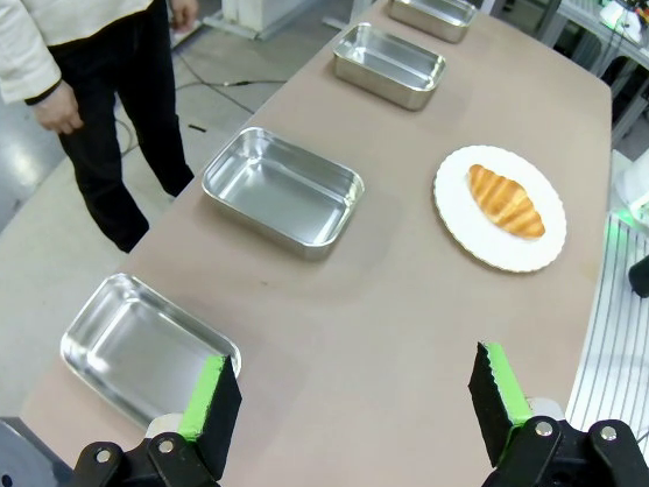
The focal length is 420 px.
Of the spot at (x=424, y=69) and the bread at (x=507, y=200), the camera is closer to the bread at (x=507, y=200).
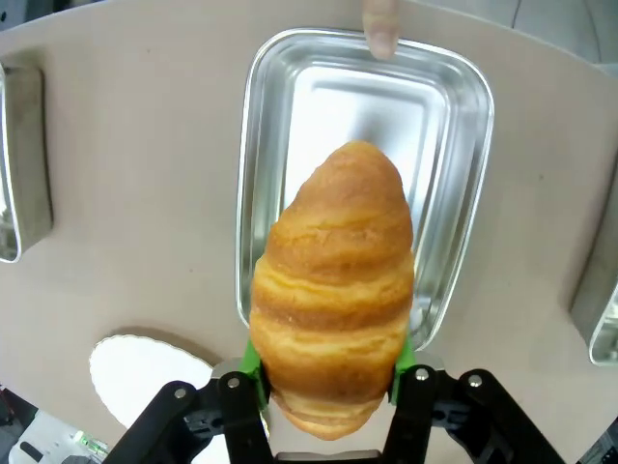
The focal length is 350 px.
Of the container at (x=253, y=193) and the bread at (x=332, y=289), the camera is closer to the bread.
